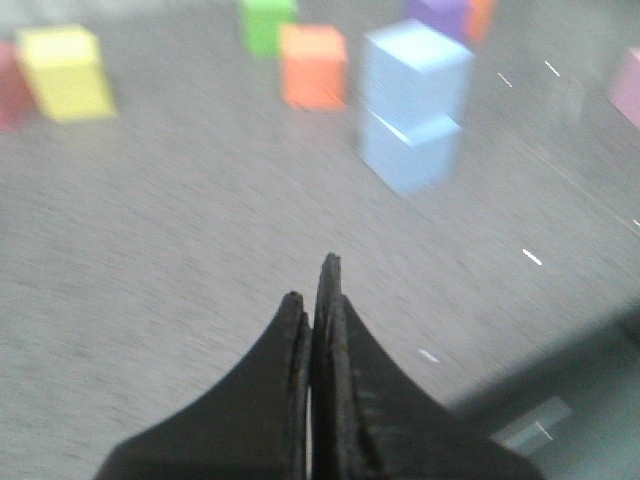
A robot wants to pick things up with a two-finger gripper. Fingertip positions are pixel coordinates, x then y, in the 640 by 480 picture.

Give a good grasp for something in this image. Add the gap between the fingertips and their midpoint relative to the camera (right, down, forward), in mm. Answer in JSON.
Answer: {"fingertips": [[272, 64], [349, 69]], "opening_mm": 85, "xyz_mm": [-11, -168, 547]}

